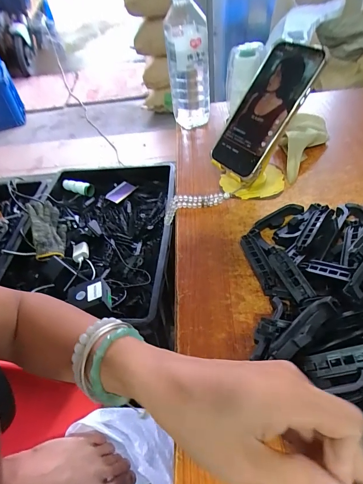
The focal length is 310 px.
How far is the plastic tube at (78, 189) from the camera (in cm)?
105.6
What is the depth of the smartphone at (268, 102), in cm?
39.3
